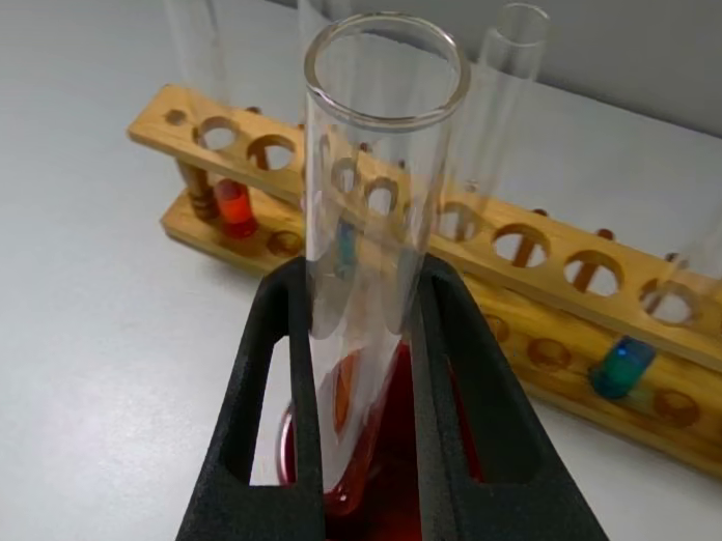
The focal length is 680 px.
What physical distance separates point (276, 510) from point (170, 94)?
0.930 feet

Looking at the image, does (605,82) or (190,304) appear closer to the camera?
(190,304)

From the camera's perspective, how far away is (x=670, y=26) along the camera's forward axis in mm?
407

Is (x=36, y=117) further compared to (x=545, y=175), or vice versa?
(x=36, y=117)

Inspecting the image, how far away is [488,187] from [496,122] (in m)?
0.04

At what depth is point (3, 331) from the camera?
13.82 inches

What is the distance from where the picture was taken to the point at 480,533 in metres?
0.09

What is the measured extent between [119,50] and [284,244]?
23.3cm

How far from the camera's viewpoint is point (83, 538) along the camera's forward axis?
0.29 meters

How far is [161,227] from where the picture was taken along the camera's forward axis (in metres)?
0.39

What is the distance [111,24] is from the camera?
511 mm

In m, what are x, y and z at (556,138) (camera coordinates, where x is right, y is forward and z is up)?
(0.121, 0.439, 0.082)

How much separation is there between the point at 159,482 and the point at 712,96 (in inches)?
15.12

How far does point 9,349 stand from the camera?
345 mm

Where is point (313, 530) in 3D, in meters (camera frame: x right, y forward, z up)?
(-0.006, 0.086, -0.034)

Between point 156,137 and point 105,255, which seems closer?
point 156,137

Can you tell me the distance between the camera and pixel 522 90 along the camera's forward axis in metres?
0.22
